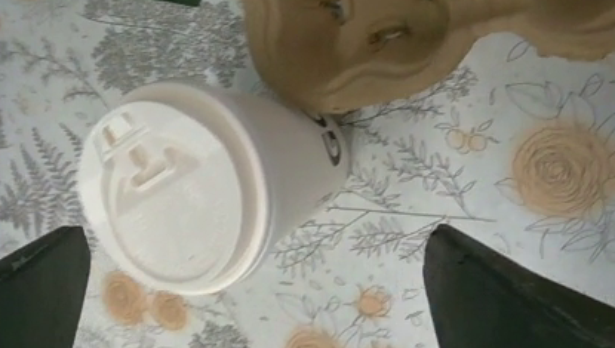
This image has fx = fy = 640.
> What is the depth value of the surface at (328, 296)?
About 36.2cm.
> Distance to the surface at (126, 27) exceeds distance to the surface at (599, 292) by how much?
About 10.2cm.
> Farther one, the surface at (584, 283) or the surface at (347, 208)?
The surface at (347, 208).
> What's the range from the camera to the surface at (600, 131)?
About 28.9cm.
